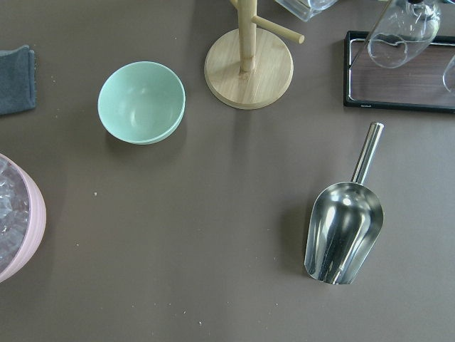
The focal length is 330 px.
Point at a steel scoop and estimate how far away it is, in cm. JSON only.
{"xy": [346, 214], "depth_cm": 48.0}
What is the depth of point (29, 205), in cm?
42.9
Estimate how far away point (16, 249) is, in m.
0.46
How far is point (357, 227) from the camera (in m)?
0.47
